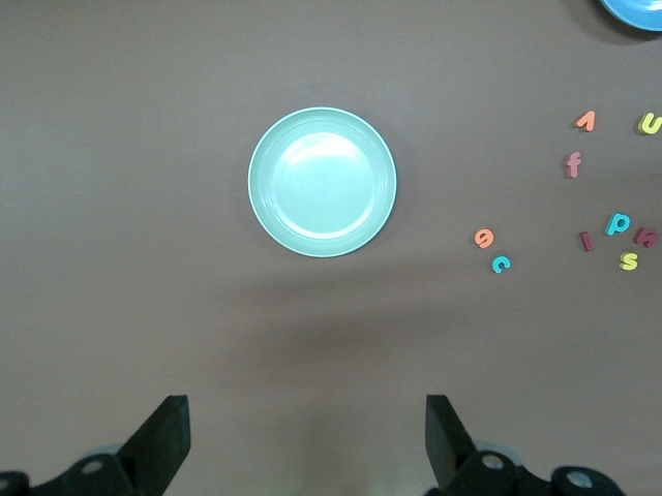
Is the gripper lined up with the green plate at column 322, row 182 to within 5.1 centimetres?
No

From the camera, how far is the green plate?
Looks like 55.0 centimetres.

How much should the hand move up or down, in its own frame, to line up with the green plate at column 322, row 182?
Move 12.4 centimetres up.

